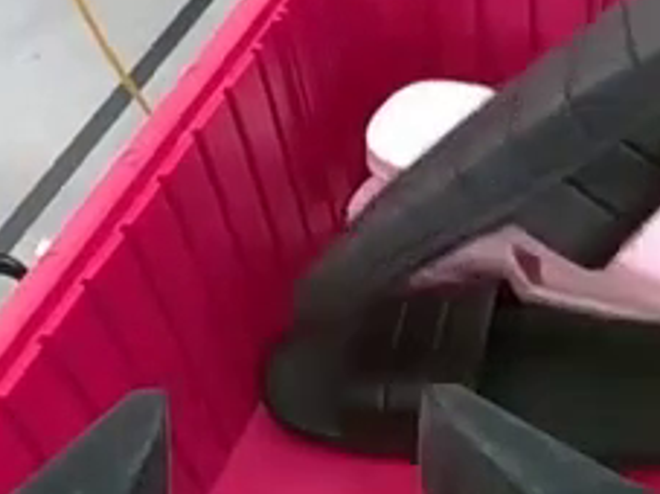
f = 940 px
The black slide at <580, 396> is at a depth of 19.5 inches.
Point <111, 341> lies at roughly 16.4 inches from the camera.
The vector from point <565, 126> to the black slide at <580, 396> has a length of 7.2 inches.
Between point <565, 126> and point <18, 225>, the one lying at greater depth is point <18, 225>.
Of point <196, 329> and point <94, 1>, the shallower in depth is point <196, 329>.
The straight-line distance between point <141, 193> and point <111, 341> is 2.7 inches.
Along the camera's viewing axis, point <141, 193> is 16.7 inches out.
